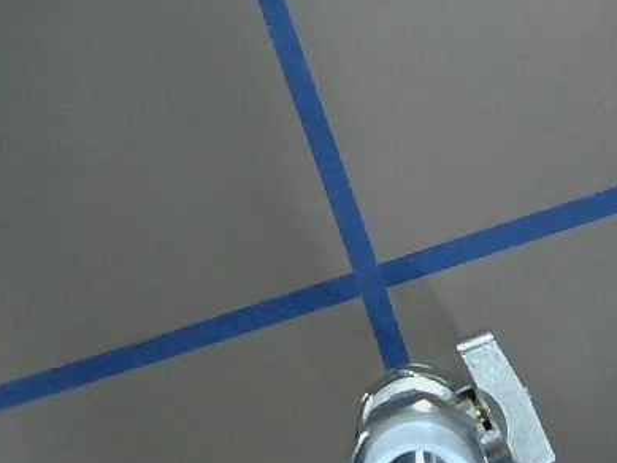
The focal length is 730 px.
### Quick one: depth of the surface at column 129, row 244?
Approx. 11.8 in.

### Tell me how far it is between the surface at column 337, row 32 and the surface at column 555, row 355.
Approx. 5.9 in.

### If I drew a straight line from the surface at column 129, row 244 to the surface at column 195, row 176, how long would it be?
Approx. 1.5 in.

